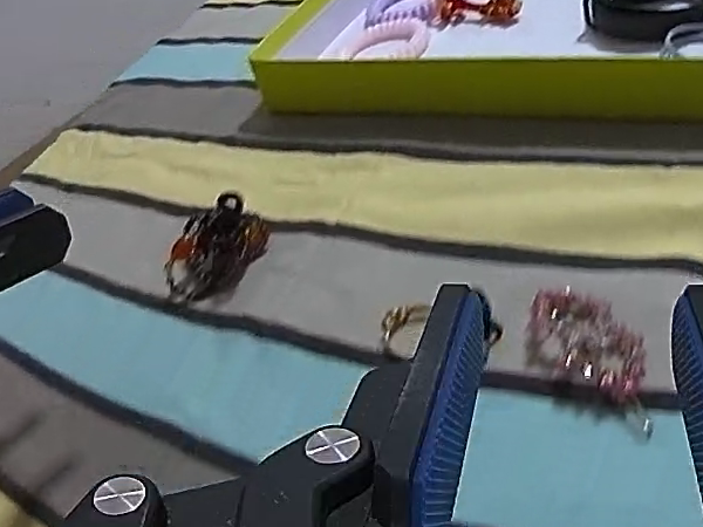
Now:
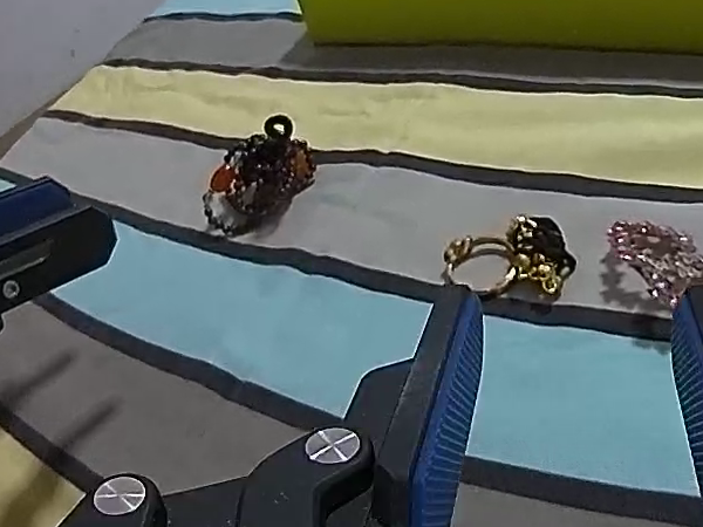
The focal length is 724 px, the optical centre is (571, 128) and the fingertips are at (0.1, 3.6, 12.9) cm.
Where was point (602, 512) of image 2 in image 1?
out of view
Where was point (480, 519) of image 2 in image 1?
out of view
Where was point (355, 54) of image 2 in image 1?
[307, 123]
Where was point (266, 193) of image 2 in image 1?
[223, 262]
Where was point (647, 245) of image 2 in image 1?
[567, 312]
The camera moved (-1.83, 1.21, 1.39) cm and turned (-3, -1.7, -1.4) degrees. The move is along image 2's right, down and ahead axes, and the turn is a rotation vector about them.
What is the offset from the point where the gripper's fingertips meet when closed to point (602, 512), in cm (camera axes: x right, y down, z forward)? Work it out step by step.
In image 1: out of view, so can't triangulate
Estimated depth ≈ 15.3 cm
Right of the camera ≈ 0.7 cm
Down from the camera ≈ 9.0 cm
From the fingertips = (right, down, depth) − fingertips = (0.7, 9.0, 15.3) − (0.1, 3.6, 12.9) = (0.6, 5.4, 2.4) cm
Between the fingers? no
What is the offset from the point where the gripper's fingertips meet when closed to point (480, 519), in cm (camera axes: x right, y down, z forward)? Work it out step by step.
In image 1: out of view, so can't triangulate
Estimated depth ≈ 15.5 cm
Right of the camera ≈ -2.2 cm
Down from the camera ≈ 9.4 cm
From the fingertips = (right, down, depth) − fingertips = (-2.2, 9.4, 15.5) − (0.1, 3.6, 12.9) = (-2.3, 5.8, 2.6) cm
Between the fingers? no
